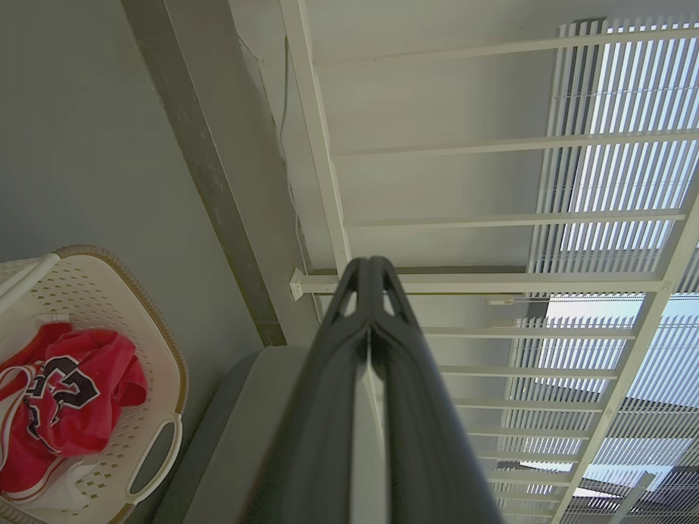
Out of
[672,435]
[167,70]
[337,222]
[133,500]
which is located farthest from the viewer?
[672,435]

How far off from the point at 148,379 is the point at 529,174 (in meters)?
1.003

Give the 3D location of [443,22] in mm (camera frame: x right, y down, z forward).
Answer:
(216, -553, 807)

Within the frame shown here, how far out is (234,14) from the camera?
2.578 ft

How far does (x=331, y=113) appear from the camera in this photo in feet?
3.268

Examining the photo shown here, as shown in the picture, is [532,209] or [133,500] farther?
[532,209]

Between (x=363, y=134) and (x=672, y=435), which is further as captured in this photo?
(x=672, y=435)

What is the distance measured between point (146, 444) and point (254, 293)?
495 millimetres

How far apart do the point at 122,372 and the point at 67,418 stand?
70 mm

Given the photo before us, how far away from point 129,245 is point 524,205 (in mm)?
991

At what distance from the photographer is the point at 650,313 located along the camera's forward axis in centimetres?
95.3

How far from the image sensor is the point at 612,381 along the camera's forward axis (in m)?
1.125

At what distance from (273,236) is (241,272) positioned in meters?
0.129

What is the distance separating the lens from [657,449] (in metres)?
1.486

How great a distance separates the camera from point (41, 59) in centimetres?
44.2

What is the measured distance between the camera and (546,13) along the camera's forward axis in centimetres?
76.3

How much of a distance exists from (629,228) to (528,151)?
1.080 feet

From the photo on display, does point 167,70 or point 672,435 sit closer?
point 167,70

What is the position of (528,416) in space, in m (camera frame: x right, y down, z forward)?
(0.644, 0.556, 1.311)

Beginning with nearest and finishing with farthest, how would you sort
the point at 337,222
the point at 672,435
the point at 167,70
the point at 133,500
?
1. the point at 133,500
2. the point at 167,70
3. the point at 337,222
4. the point at 672,435

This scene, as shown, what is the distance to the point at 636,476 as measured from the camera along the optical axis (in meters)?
1.610

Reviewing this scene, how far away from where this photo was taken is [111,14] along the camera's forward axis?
54.4 cm

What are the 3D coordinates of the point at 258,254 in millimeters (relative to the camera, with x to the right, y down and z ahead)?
(-217, -21, 879)
